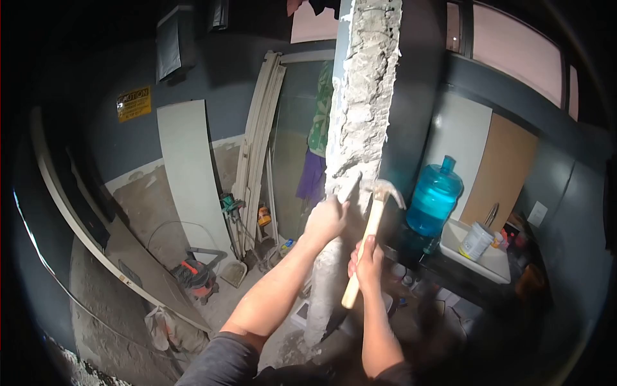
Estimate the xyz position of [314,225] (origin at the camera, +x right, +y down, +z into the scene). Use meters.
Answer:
(-0.009, 0.045, 0.417)

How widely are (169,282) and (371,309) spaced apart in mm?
1721

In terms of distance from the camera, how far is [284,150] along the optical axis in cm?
210.1

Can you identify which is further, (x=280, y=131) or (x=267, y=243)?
(x=267, y=243)

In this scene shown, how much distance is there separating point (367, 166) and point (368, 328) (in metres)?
0.40

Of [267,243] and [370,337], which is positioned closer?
[370,337]

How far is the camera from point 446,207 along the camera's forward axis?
95.6 centimetres

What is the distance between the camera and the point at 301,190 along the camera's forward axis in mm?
1672

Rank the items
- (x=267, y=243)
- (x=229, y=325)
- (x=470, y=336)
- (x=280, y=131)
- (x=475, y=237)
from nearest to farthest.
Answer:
(x=229, y=325), (x=475, y=237), (x=470, y=336), (x=280, y=131), (x=267, y=243)

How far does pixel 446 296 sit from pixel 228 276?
81.39 inches

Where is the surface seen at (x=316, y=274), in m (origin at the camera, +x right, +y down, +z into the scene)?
(-0.008, 0.290, 0.782)

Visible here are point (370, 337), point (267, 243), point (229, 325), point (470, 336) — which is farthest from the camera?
point (267, 243)

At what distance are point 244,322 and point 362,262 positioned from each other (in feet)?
0.88

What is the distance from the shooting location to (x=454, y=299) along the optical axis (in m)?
1.31

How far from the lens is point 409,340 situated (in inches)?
56.49

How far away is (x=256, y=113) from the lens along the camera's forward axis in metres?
1.65

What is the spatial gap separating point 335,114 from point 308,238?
0.29m

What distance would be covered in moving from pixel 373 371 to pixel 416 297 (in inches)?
60.05

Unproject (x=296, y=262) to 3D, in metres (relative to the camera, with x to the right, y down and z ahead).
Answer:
(-0.043, 0.111, 0.368)

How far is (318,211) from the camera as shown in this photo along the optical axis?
0.43 m

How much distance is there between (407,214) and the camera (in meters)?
1.10

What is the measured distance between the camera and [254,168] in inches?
72.69
